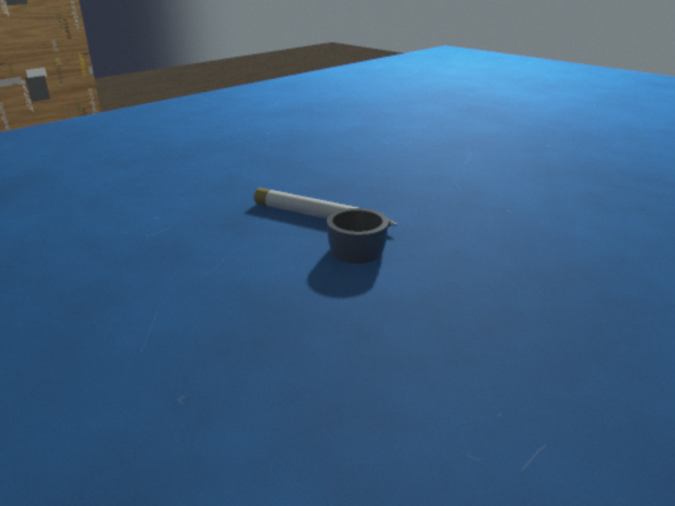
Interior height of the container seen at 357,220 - 1.5 cm
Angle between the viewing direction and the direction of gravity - 61°
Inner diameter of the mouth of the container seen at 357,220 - 2.7 cm
